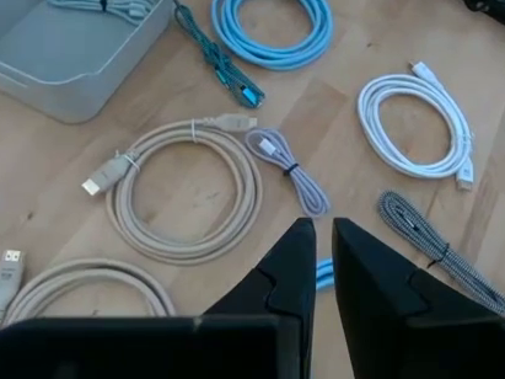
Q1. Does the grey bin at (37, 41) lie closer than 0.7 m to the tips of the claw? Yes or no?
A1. Yes.

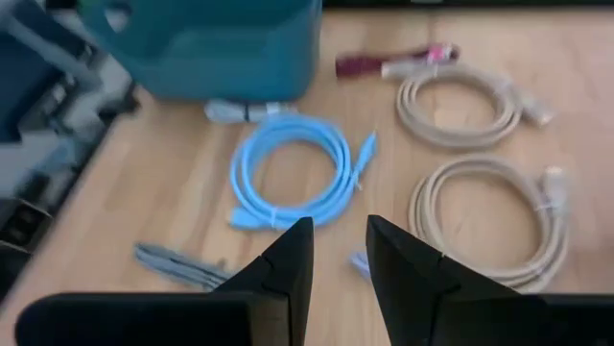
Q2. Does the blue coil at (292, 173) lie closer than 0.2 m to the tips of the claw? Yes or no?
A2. No.

